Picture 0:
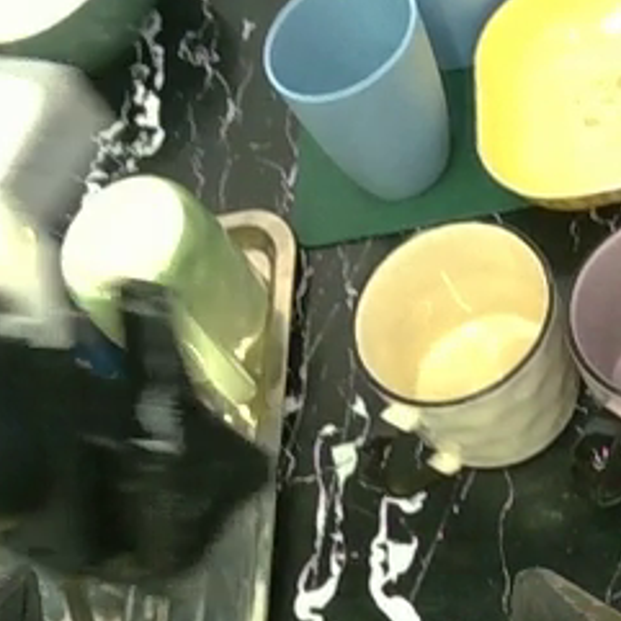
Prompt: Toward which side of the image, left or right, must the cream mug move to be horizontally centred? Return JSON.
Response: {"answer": "left"}

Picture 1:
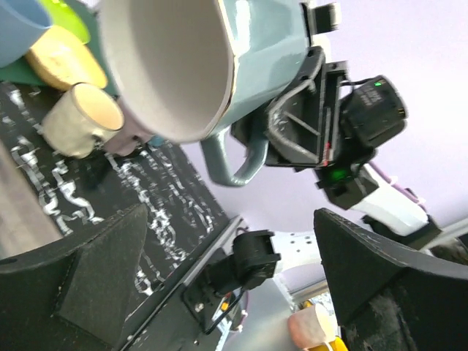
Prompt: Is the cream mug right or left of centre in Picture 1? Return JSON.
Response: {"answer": "left"}

